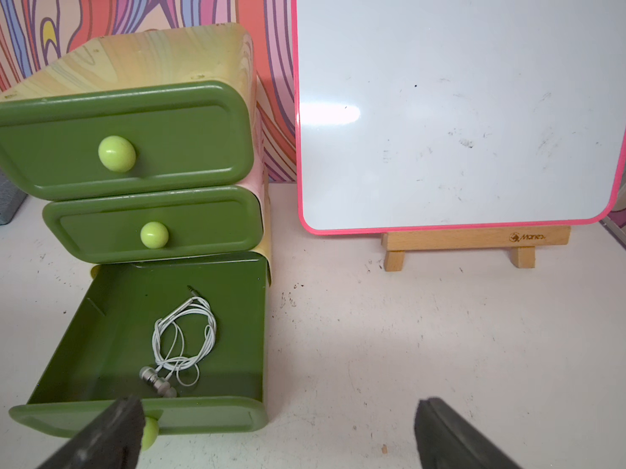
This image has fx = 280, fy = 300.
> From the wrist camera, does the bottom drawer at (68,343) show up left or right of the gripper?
Looks like left.
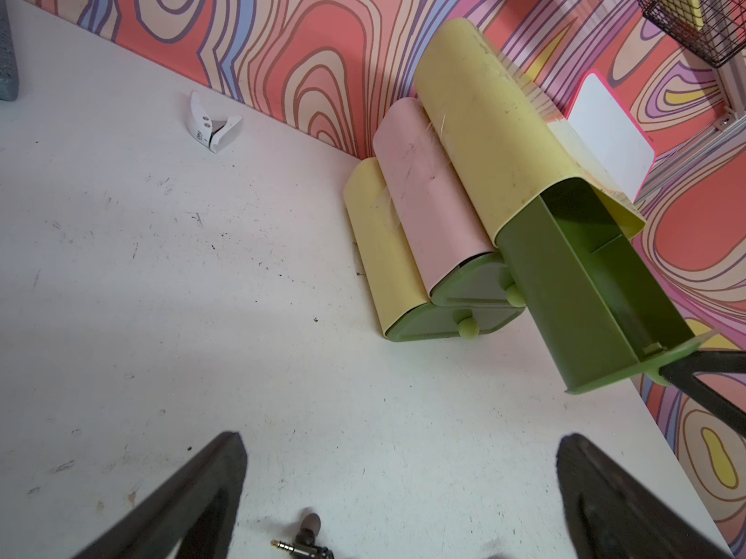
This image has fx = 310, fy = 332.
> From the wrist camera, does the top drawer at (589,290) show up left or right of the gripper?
Looks like right.
